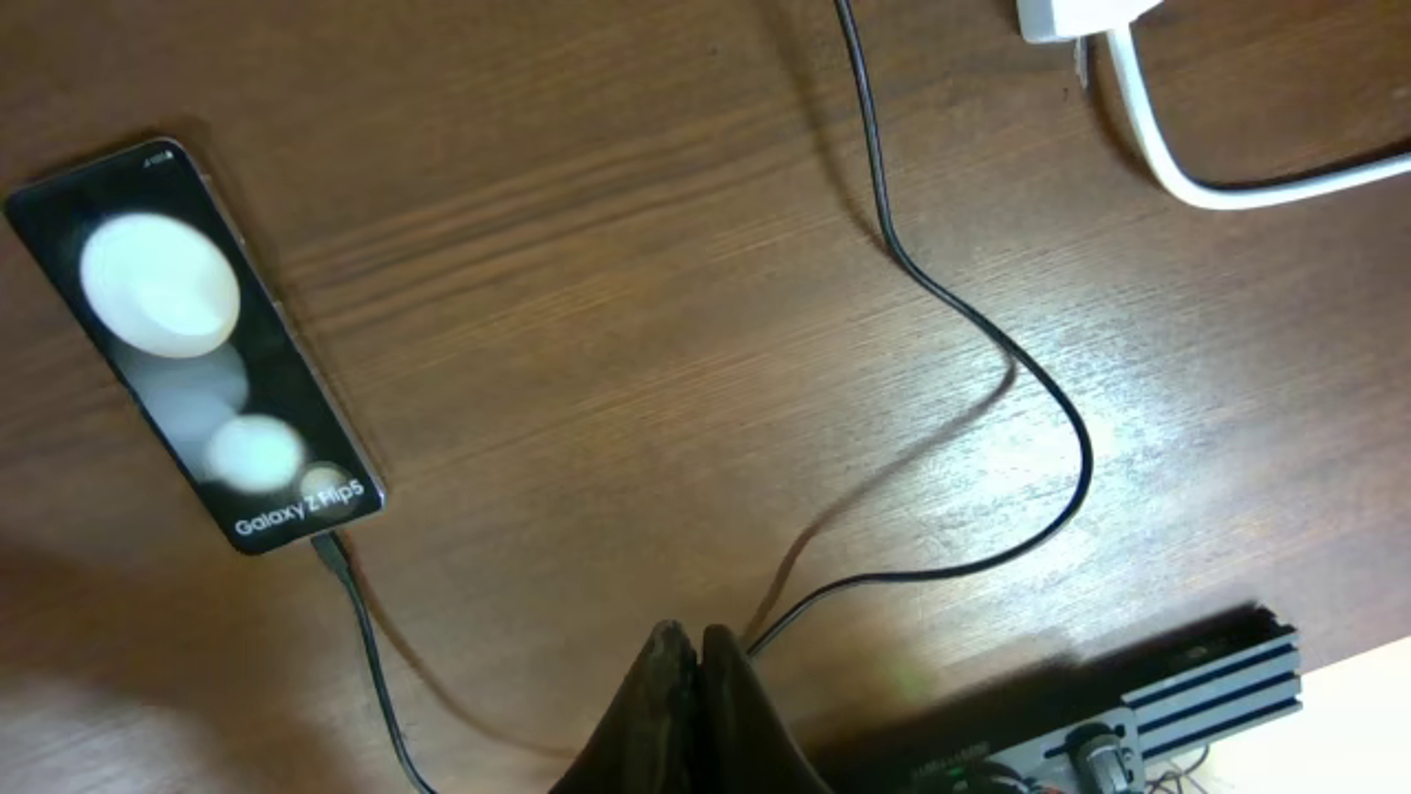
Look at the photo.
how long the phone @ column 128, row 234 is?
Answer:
Probably 166mm.
